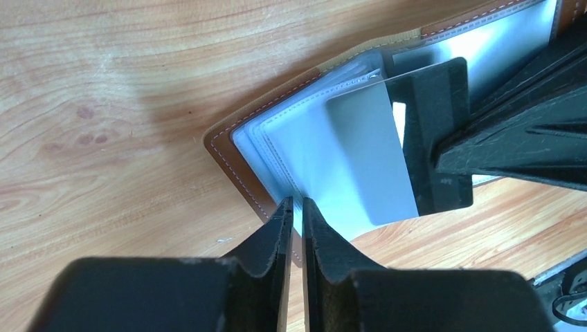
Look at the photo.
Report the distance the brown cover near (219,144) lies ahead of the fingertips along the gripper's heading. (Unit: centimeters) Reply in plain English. In the pointing direction, the distance still to close between the jaws and the brown cover near (219,144) is 1.0 centimetres.
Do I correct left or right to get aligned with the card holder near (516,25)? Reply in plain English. For alignment with the card holder near (516,25), the direction of travel is right.
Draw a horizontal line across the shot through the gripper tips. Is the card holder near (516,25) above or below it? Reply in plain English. The card holder near (516,25) appears above the gripper tips in the shot.
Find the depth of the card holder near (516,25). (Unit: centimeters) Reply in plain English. The camera sees the card holder near (516,25) at a depth of 11.4 centimetres.
